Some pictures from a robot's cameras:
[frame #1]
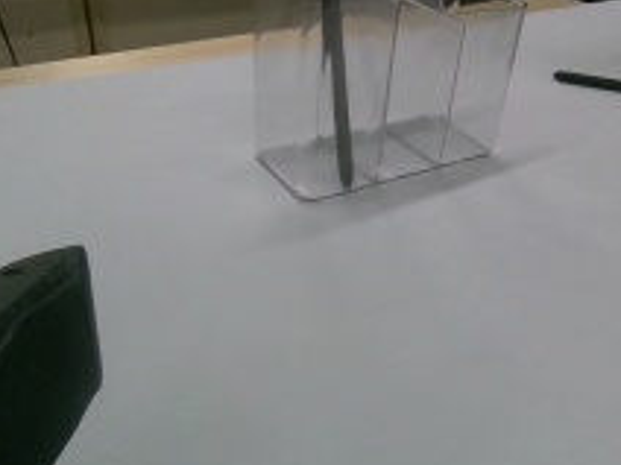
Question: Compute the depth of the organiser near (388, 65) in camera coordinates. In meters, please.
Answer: approx. 0.29 metres

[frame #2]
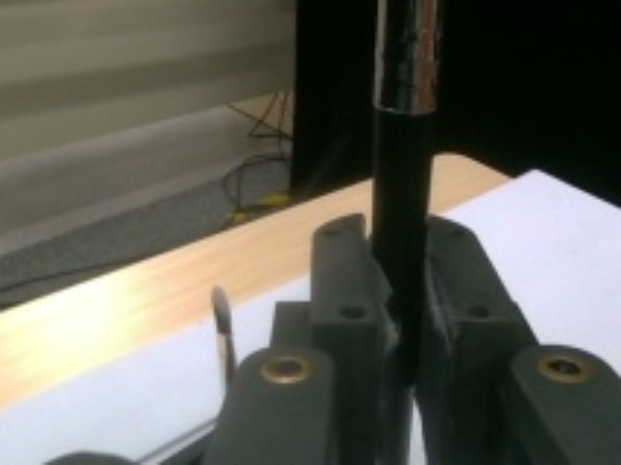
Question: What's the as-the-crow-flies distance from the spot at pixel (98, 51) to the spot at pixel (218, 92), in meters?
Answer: approx. 0.38 metres

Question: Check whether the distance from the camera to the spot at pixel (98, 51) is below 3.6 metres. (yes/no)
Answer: yes

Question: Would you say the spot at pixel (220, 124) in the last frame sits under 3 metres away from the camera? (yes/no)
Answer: yes

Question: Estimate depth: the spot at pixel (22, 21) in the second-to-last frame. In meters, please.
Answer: approx. 1.37 metres

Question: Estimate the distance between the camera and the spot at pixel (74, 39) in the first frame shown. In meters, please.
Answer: approx. 1.45 metres

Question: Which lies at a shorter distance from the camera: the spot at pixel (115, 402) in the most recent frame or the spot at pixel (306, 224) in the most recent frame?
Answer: the spot at pixel (115, 402) in the most recent frame

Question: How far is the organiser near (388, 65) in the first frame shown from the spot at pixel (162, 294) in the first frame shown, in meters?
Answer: approx. 0.14 metres

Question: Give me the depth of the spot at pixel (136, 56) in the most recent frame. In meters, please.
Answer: approx. 1.51 metres

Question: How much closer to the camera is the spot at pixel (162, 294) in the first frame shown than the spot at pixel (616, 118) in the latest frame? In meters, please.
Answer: 0.79 metres

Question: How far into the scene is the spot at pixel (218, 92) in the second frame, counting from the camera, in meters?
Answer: approx. 1.75 metres

